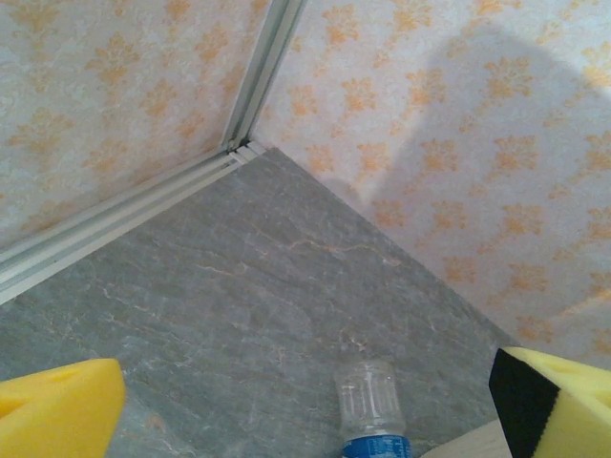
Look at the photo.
Input: For a straight-on approach to the blue-labelled bottle, what lateral and vertical repositioning does the gripper need first (centimeters)?
Output: right by 6.4cm / down by 24.0cm
Input: Give the along-axis distance from the fingertip plane to the blue-labelled bottle. Measure in centimeters.
Output: 17.1cm
